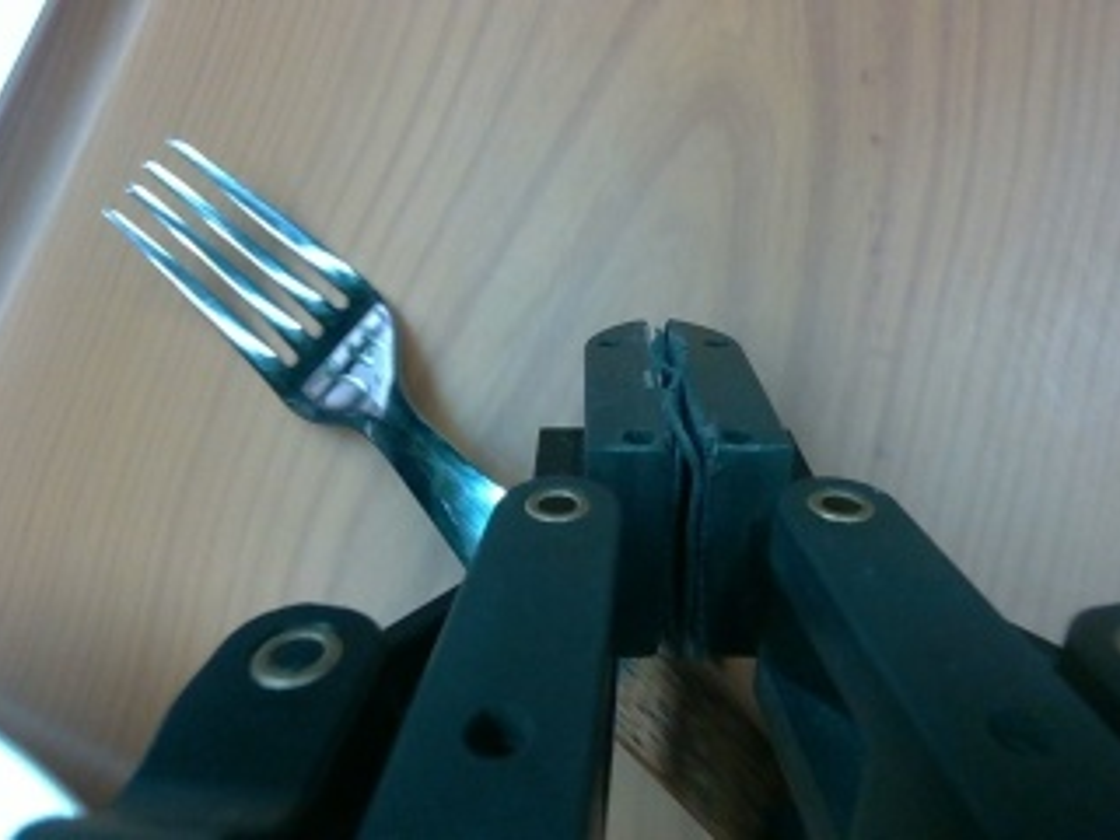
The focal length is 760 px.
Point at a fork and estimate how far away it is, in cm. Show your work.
Pixel: (341, 386)
Edge pixels: (277, 392), (376, 293)
Apparent size = √((376 - 277)² + (392 - 293)²) = 140 px
Actual size ≈ 2.4 cm
Depth = focal length × actual size / apparent size = 760 × 2.4 / 140 = 13.0 cm
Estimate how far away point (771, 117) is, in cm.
12.0
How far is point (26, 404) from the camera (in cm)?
14.5
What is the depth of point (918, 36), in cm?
11.8
